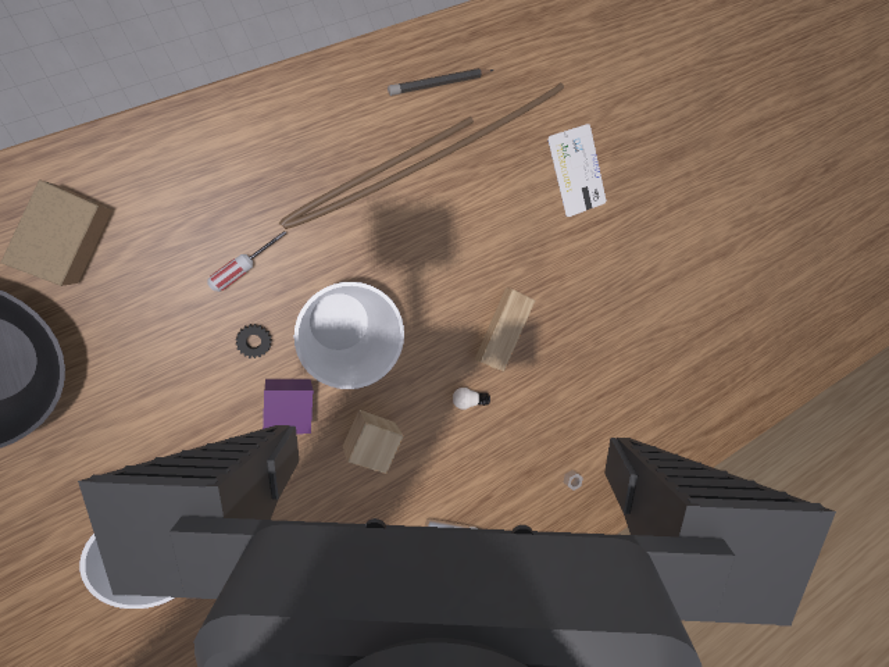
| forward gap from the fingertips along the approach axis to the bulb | 287 millimetres |
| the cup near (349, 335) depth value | 440 millimetres |
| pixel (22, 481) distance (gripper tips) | 417 millimetres |
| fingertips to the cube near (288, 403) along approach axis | 211 millimetres |
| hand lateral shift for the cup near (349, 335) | 103 millimetres left |
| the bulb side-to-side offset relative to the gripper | 15 millimetres right |
